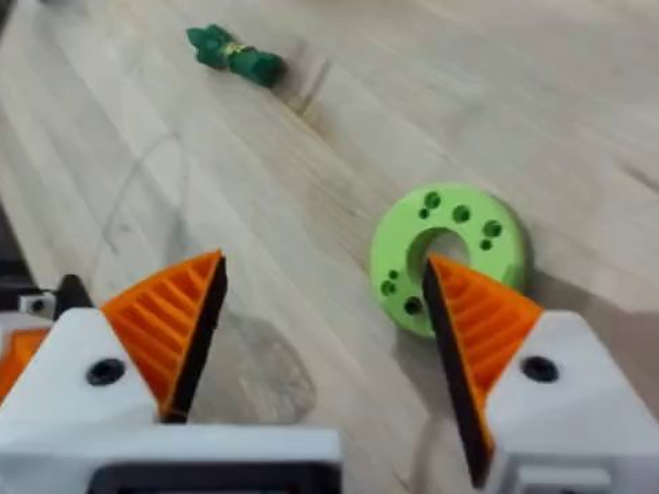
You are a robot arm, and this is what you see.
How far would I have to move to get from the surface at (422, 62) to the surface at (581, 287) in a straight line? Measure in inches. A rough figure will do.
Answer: 6 in
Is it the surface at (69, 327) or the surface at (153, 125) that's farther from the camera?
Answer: the surface at (153, 125)
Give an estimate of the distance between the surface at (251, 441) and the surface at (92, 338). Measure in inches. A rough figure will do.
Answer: 3 in
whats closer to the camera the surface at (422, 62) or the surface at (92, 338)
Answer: the surface at (92, 338)
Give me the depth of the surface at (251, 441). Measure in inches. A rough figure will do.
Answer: 4 in
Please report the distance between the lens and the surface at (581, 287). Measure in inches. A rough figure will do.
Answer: 10 in
